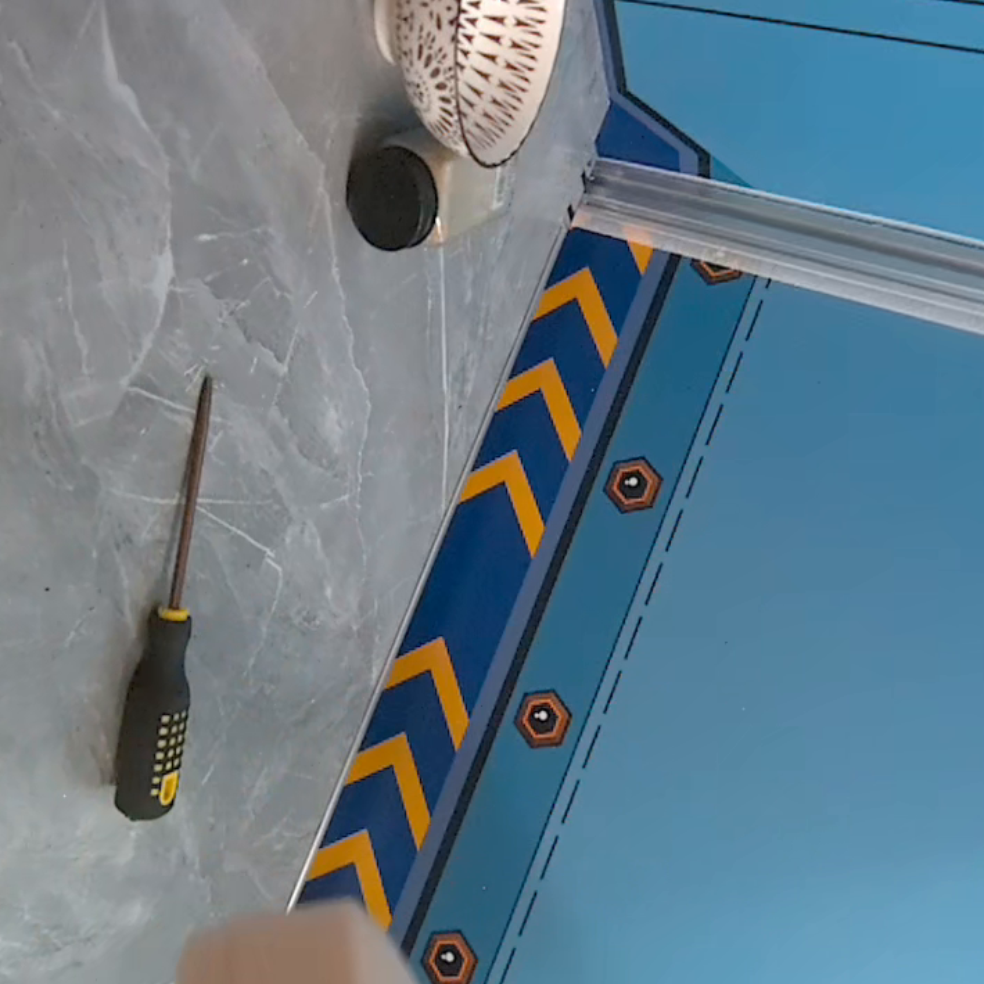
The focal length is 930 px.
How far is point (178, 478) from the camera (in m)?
0.408
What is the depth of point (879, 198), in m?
0.696
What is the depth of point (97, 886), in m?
0.460
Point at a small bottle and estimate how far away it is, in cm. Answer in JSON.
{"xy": [427, 191], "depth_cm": 43.1}
